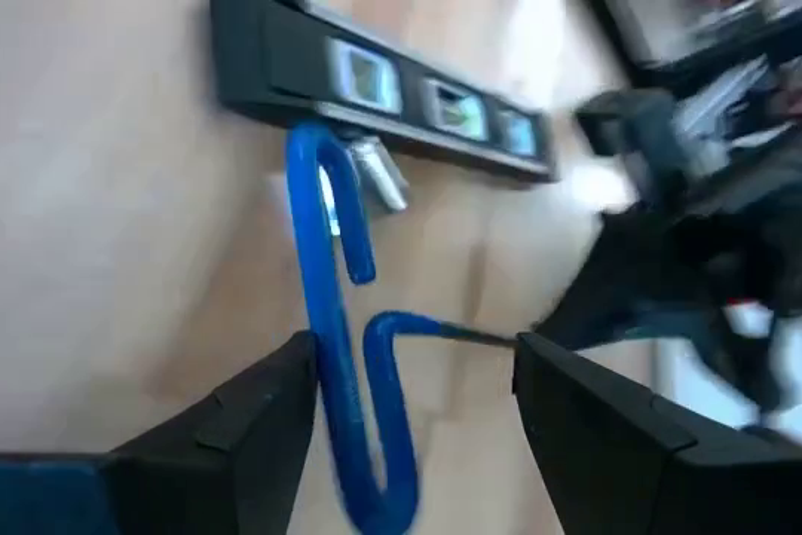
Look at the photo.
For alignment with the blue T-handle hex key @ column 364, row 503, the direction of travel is left.
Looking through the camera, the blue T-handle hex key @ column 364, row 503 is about 0.106 metres away.
